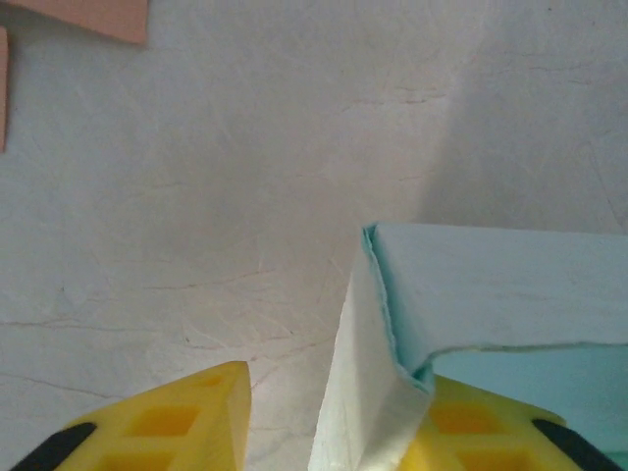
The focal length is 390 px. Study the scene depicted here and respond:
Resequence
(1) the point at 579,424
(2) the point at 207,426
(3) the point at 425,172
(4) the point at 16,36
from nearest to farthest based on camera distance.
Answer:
(2) the point at 207,426 < (4) the point at 16,36 < (3) the point at 425,172 < (1) the point at 579,424

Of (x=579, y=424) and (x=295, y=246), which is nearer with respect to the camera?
(x=295, y=246)

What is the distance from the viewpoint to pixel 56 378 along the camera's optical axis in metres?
0.13

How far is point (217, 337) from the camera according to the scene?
137 mm

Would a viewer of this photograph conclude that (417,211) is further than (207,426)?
Yes

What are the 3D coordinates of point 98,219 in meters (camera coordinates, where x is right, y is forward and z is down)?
(-0.067, 0.122, -0.006)

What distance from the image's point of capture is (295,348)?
0.475 feet

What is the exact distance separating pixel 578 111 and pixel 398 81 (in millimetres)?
80

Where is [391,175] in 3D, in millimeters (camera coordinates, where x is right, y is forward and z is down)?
(30, 141, -23)

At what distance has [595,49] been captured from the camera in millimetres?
151

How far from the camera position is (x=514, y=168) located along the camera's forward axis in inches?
6.00

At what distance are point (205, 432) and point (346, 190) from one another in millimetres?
96

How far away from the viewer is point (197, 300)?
5.25 inches

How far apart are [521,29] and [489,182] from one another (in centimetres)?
5.7

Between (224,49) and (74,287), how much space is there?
90 mm

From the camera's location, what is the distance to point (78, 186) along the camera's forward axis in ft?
0.39

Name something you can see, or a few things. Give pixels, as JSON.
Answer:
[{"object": "raised panel", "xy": [491, 285]}]

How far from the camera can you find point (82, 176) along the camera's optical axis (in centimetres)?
11.9
